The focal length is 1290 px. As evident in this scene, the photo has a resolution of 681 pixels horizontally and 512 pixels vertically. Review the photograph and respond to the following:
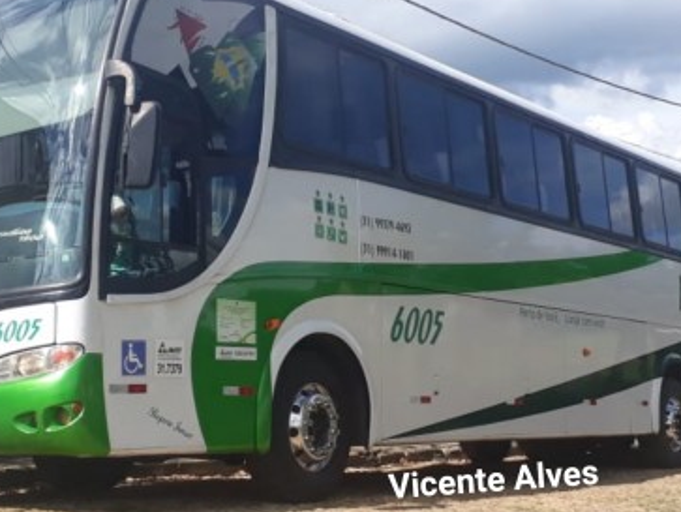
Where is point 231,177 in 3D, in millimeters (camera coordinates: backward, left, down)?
(-8358, 709, -514)

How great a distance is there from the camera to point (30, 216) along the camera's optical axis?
7538 millimetres

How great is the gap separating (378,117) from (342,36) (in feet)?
2.31

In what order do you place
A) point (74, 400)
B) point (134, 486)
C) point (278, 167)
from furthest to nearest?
1. point (134, 486)
2. point (278, 167)
3. point (74, 400)

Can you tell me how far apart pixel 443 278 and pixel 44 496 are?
3.71 meters

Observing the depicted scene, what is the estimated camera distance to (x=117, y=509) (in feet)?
27.5

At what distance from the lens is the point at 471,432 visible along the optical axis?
36.7ft

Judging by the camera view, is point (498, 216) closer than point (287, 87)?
No

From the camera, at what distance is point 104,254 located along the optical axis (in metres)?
7.38

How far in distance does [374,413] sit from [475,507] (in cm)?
102

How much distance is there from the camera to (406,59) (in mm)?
10703

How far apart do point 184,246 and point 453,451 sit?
9.61 meters

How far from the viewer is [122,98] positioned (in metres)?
7.52

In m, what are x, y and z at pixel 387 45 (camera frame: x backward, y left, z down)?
(-10.47, -0.38, -1.70)

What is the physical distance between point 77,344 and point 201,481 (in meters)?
4.28

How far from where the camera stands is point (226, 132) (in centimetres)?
838

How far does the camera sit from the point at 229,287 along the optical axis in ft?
27.0

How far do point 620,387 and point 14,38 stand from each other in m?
8.48

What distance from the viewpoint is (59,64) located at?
7.90 meters

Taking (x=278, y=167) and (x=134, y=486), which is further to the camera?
(x=134, y=486)

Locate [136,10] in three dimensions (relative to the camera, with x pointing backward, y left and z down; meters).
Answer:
(-7.81, 1.25, -1.50)

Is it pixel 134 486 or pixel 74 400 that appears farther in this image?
pixel 134 486

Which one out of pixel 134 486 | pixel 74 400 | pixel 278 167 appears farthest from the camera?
pixel 134 486
